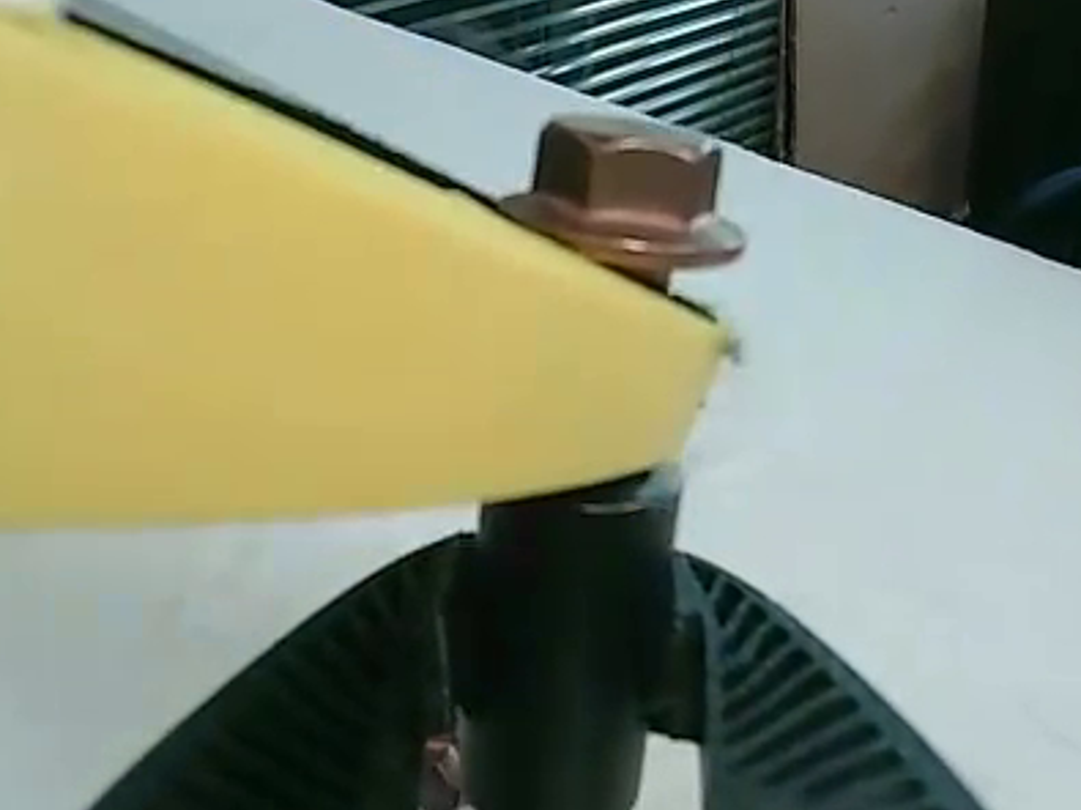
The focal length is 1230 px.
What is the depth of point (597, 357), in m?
0.101
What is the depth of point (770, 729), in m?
0.100
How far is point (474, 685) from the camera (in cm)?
12.6
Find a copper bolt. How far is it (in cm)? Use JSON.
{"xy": [625, 190], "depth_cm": 10.1}
